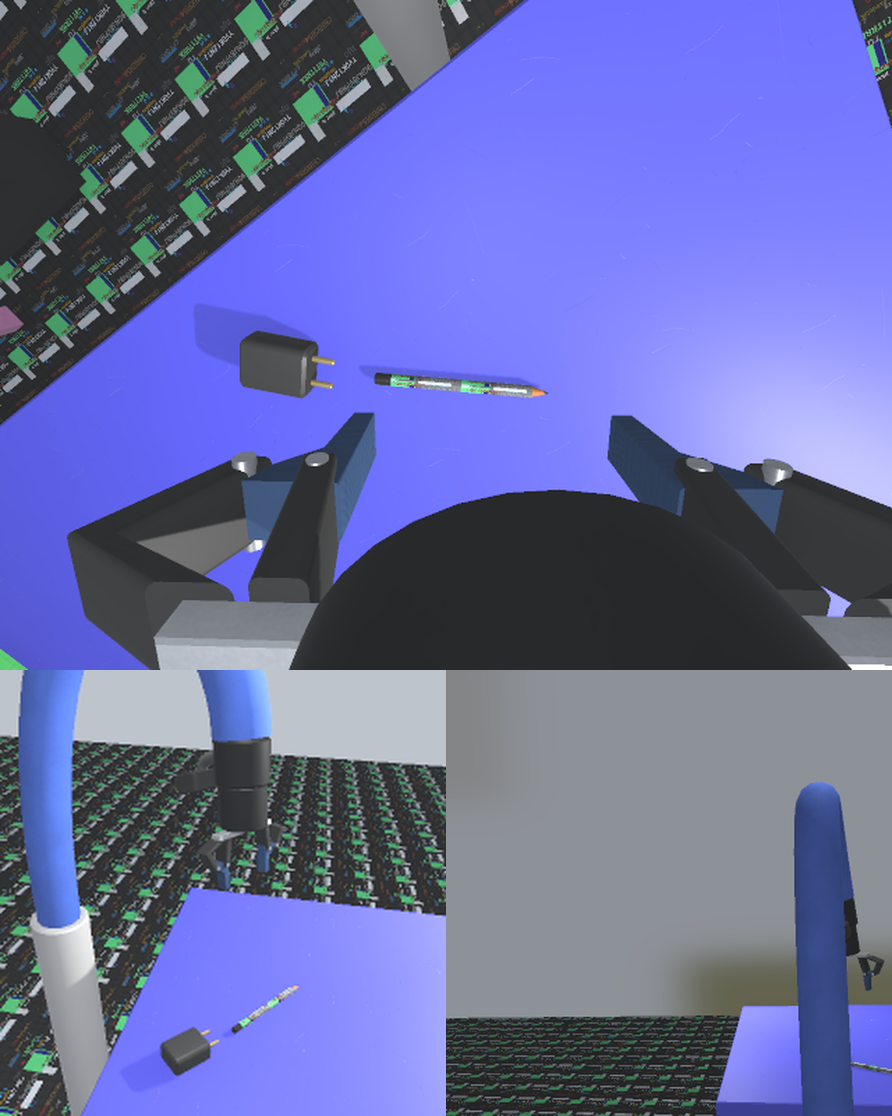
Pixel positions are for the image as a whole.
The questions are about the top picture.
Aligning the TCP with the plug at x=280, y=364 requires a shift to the left.
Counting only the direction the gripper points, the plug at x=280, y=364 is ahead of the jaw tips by 15.0 centimeters.
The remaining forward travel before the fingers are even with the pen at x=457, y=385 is 16.2 centimeters.
